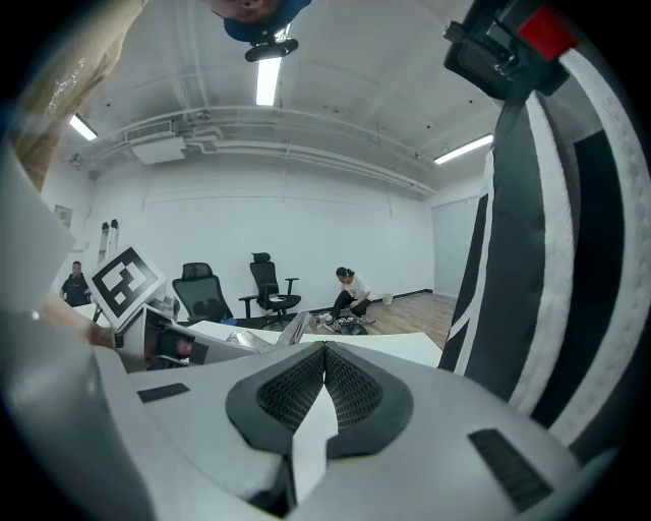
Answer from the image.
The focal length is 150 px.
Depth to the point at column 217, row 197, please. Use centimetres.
approximately 218.1 cm
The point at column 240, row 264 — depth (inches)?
approximately 93.5 in
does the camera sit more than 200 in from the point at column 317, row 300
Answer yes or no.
no
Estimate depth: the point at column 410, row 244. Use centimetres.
approximately 378.0 cm
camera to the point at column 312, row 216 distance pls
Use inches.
approximately 111.1 in
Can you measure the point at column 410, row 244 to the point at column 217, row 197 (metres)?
approximately 4.469 m
